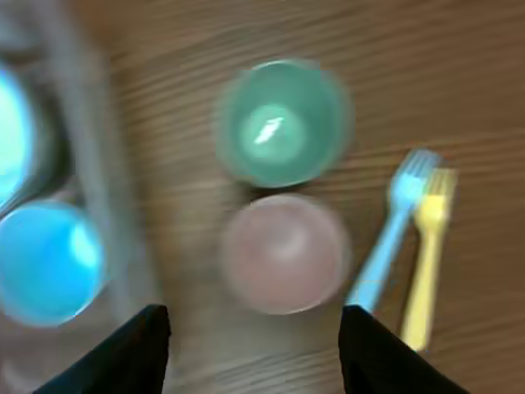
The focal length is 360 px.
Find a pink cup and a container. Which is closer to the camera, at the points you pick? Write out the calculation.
Pink cup: at (282, 252), depth ≈ 23.5 cm
Container: at (80, 130), depth ≈ 30.3 cm
Comparison: 23.5 < 30.3
Closer to the camera: pink cup
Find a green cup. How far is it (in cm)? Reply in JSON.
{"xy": [282, 124], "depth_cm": 29.6}
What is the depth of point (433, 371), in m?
0.061
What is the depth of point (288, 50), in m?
0.296
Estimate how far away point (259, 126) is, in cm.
29.6
